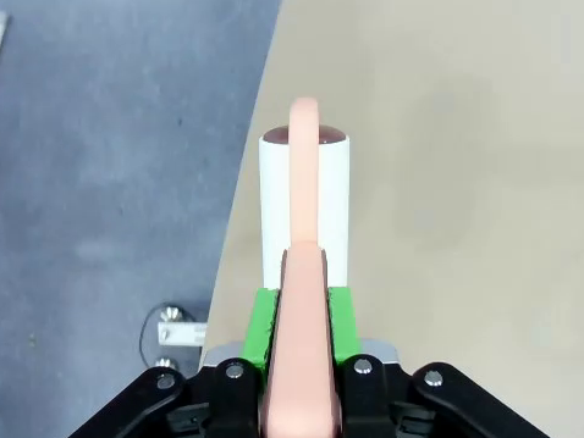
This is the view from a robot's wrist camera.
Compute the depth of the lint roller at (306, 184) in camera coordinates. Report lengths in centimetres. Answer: 17.4 centimetres
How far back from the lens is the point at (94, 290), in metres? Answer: 1.225 metres
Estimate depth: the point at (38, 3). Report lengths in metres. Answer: 1.081 metres
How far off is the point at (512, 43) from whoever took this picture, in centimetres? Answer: 34.1 centimetres
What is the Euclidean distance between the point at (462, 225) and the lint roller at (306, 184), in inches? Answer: 9.3 inches
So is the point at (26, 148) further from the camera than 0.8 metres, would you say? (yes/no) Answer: yes
